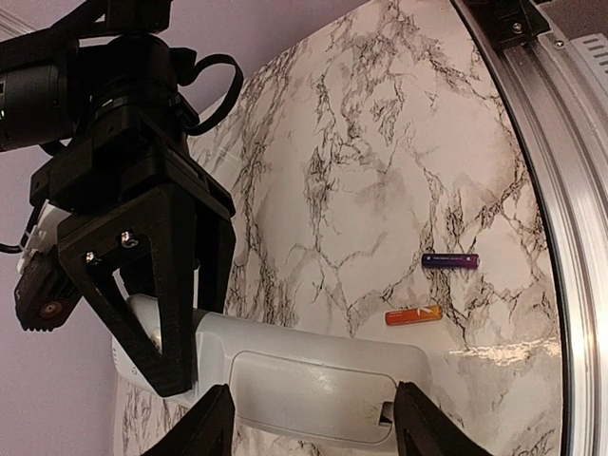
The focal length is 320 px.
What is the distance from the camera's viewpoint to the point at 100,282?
114 millimetres

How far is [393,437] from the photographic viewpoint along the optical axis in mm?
96

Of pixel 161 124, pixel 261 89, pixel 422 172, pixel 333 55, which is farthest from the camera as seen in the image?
pixel 261 89

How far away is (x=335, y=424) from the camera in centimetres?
10.0

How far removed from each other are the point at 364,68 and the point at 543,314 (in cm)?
34.5

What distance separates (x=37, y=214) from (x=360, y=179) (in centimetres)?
27.0

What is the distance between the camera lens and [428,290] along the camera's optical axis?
226mm

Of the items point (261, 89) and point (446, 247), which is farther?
point (261, 89)

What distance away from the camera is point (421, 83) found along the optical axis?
30.2 cm

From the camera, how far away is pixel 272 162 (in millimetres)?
422

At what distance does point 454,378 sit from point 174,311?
18.3cm

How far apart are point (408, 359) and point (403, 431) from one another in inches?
1.16

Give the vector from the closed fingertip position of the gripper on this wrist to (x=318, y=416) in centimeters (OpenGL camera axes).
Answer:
(0.2, -1.2, -0.9)

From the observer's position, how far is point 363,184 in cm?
30.6

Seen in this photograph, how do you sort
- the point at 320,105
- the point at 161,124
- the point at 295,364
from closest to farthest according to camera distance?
the point at 295,364 < the point at 161,124 < the point at 320,105

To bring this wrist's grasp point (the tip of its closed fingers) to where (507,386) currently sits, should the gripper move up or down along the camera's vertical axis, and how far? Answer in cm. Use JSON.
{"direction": "down", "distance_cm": 4.4}

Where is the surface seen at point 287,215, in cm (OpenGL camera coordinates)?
(-2.5, 2.2, -36.1)

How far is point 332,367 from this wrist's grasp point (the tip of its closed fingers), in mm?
16

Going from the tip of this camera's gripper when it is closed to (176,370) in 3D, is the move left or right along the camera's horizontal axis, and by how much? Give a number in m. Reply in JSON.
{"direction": "left", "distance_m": 0.052}

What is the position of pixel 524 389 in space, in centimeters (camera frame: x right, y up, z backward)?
(13.6, -9.8, -15.5)

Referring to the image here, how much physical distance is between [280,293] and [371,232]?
0.373ft

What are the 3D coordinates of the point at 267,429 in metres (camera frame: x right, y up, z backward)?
(-0.016, -0.075, -0.106)

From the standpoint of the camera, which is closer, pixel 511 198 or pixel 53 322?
pixel 53 322

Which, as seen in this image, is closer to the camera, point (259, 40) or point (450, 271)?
point (450, 271)

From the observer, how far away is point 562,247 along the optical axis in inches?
6.69

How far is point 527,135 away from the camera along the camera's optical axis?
0.686 feet

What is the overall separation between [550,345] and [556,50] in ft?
0.853
